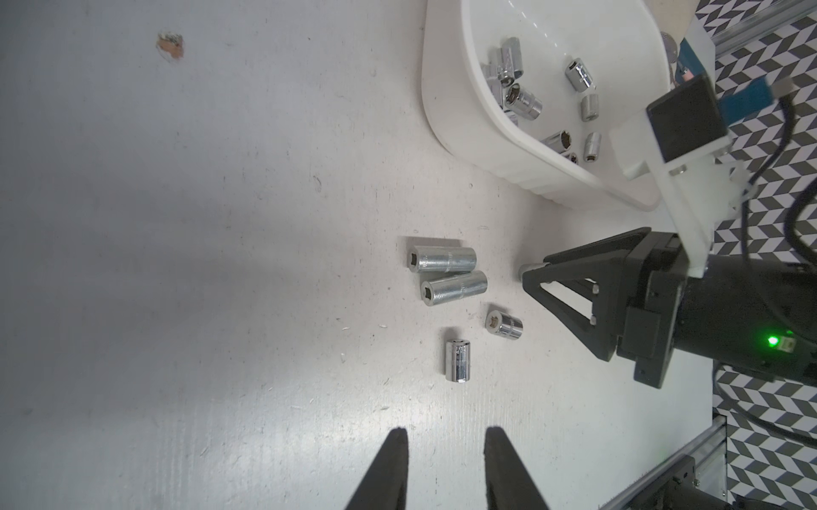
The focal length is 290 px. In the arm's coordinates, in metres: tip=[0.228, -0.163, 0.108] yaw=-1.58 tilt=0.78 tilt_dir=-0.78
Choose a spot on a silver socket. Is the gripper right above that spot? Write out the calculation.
Silver socket: pixel (455, 287)
Going straight down, the gripper lands at: (340, 367)
Gap right in the picture ≈ 0.074 m
Gap up in the picture ≈ 0.044 m
Picture right, in the arm's axes = (cos(yaw), sin(yaw)) = (cos(-1.58), sin(-1.58)) = (-0.009, -1.000)
Picture up, in the arm's axes = (-sin(yaw), cos(yaw)) = (1.000, -0.009)
Move = gap right · picture right + gap up · picture up = 0.074 · (-0.009, -1.000) + 0.044 · (1.000, -0.009) = (0.043, -0.074) m
Goal = tip + move = (0.228, -0.163) + (0.043, -0.074) = (0.271, -0.237) m
Length of the move = √(0.043² + (-0.074)²) = 0.086 m
Lined up (within 0.02 m)? 0.086 ≥ 0.02, so no
